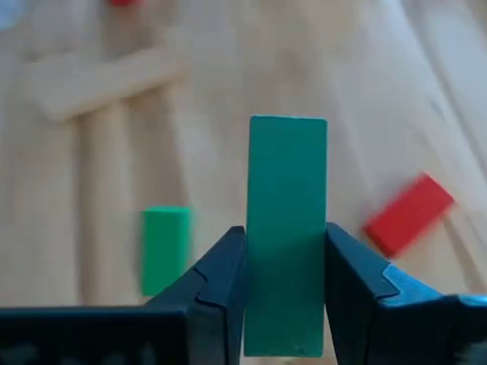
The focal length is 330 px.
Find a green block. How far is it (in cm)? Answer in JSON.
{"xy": [286, 184], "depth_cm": 9.7}
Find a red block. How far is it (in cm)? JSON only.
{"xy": [419, 206], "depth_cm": 23.0}
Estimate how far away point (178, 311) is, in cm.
3.6
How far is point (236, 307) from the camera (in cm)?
7.6
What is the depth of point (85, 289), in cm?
23.4
